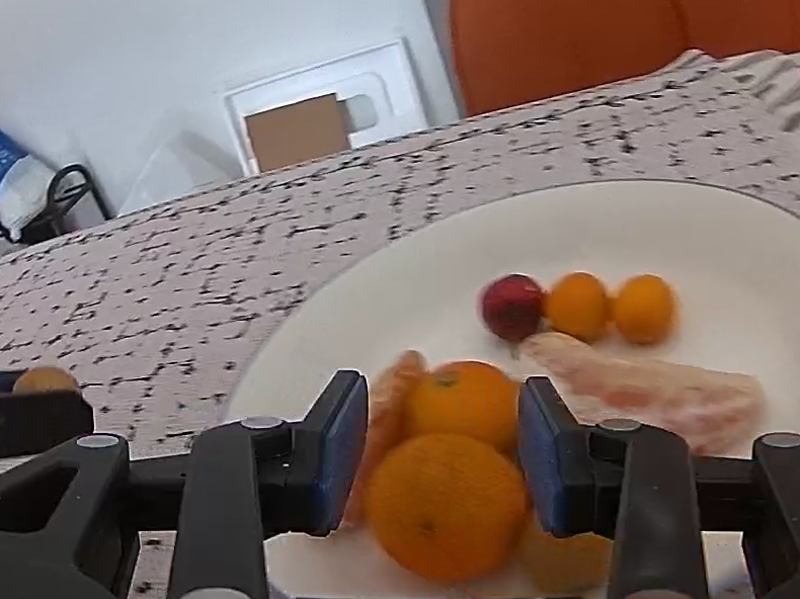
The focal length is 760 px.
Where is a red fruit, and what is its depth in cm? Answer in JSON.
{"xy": [509, 307], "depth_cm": 27.2}
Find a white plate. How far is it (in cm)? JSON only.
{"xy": [769, 292], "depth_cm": 23.1}
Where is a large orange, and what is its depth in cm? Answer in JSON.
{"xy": [448, 503], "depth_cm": 17.9}
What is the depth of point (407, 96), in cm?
174.5
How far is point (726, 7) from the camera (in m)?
0.72
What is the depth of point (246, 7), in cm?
170.0
